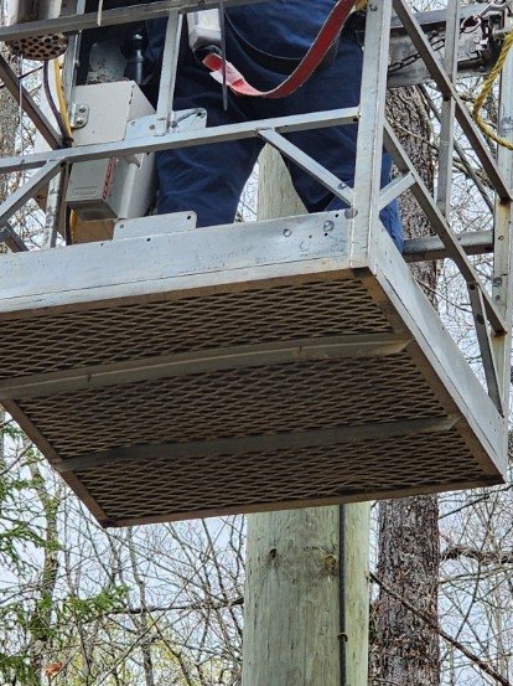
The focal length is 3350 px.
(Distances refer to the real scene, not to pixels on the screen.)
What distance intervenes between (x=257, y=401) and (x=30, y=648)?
11.9 meters

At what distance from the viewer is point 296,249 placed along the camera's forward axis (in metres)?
8.40

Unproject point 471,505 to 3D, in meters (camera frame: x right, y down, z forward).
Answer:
(1.55, 1.17, 24.12)

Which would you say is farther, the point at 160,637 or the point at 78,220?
the point at 160,637

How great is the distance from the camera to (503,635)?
25.2 m

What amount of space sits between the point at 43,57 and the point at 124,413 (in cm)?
111

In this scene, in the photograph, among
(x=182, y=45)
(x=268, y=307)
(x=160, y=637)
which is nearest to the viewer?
(x=268, y=307)

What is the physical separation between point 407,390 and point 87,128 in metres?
1.21

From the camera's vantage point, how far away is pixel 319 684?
36.0ft

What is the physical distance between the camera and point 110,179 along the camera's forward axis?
9.86m

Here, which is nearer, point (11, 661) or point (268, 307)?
point (268, 307)

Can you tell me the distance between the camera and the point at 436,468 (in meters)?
10.9

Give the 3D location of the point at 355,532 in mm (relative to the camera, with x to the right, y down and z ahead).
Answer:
(339, 652, 11532)

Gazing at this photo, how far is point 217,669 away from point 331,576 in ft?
60.5

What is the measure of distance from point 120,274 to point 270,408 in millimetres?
1501

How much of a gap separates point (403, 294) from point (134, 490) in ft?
8.19

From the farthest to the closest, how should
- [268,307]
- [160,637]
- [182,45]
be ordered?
[160,637]
[182,45]
[268,307]

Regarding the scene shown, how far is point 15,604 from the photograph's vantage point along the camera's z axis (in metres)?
20.1

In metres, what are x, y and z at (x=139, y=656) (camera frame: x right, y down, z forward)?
(-1.03, 2.76, 29.49)

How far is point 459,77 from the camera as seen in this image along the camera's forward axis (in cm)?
1264

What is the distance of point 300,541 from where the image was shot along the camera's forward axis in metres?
11.3

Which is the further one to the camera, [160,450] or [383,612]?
[383,612]

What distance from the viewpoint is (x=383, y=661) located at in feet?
70.7
